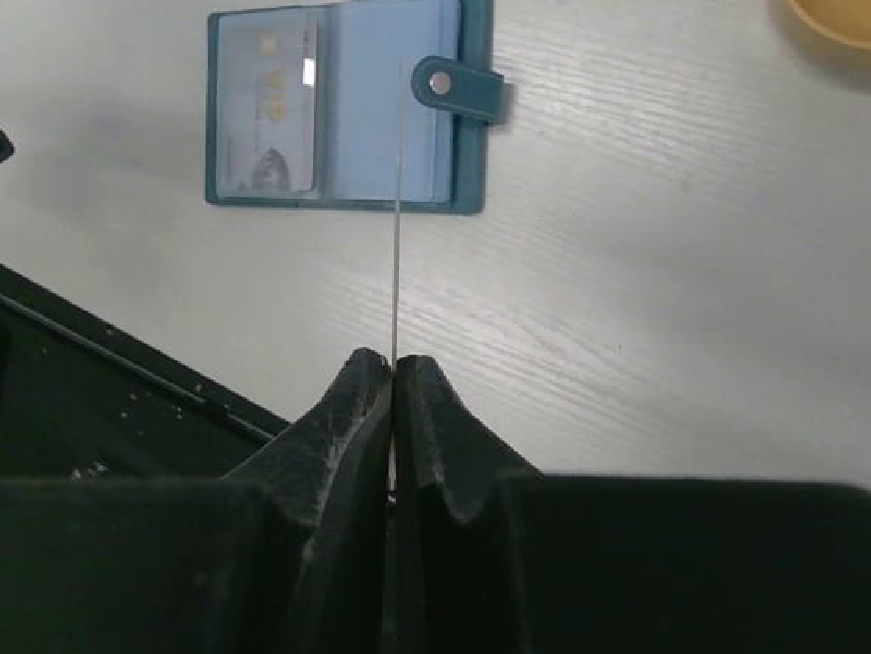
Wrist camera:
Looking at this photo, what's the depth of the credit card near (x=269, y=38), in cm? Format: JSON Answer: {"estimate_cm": 34.9}
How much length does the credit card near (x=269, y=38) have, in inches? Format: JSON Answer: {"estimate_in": 3.7}
